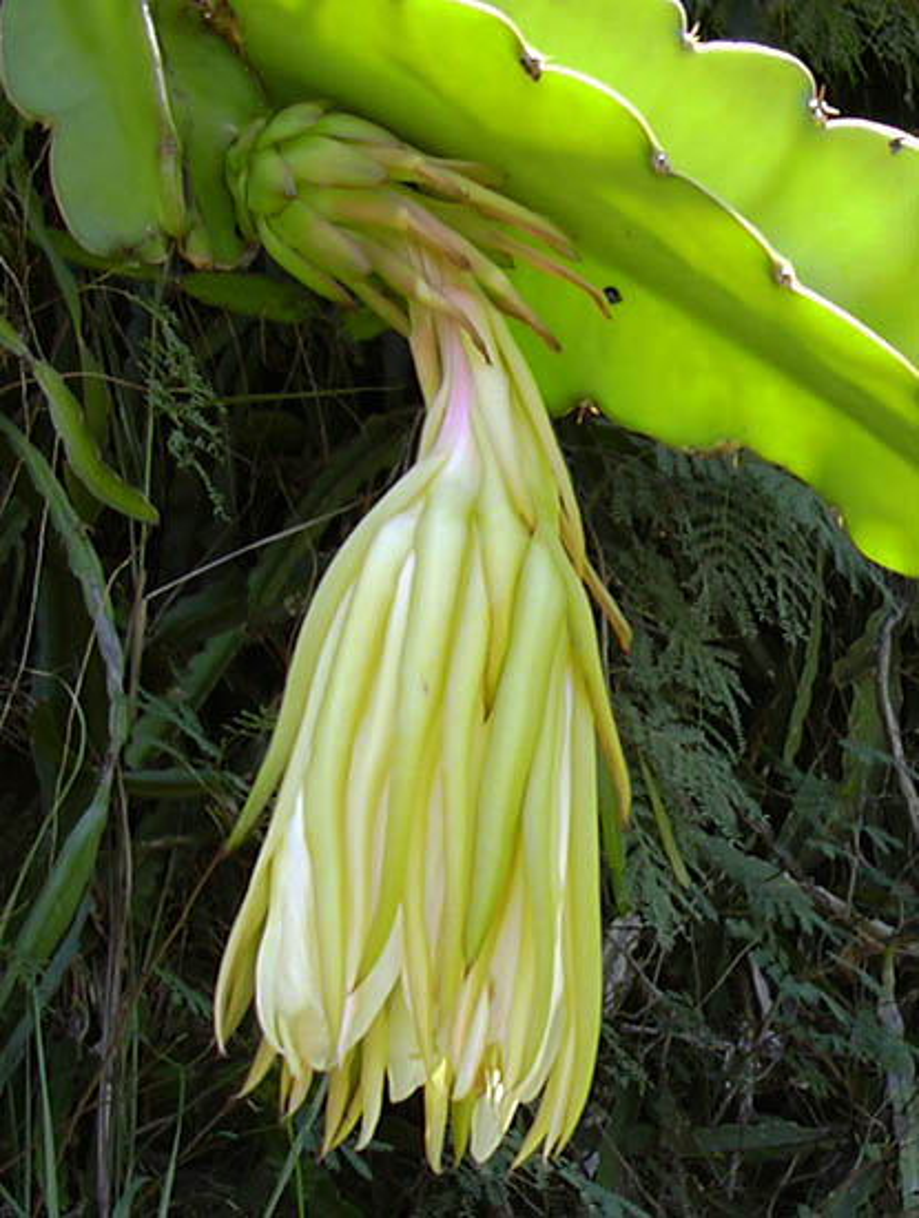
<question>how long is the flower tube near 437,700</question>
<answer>26.0 cm</answer>
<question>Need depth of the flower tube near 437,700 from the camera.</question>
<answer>64.9 cm</answer>
